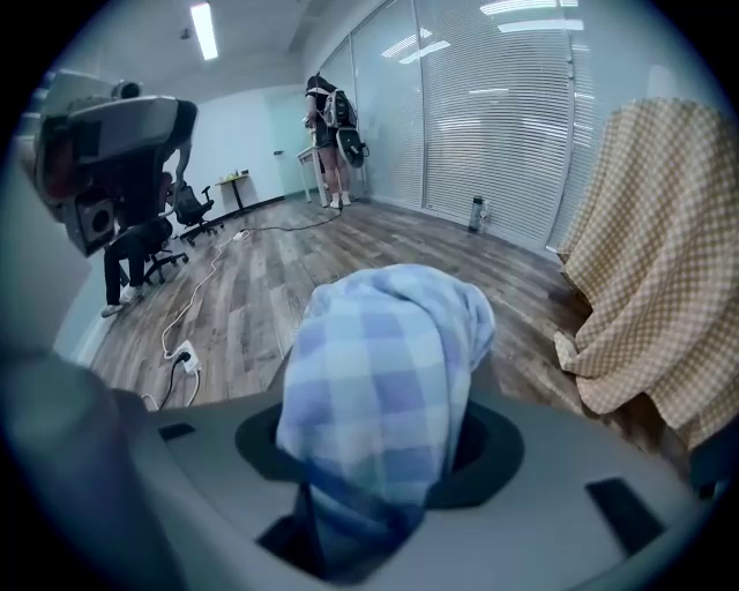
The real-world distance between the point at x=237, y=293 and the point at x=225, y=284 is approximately 19.2 cm.
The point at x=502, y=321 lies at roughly 49.7 cm from the camera.
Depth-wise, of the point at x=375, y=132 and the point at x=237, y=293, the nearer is the point at x=237, y=293.
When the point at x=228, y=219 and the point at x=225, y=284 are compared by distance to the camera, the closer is the point at x=225, y=284.
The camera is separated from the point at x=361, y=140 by 175.3 cm.
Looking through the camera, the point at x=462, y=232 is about 111.5 cm away.
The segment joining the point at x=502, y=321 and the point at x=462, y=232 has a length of 83.7 cm.
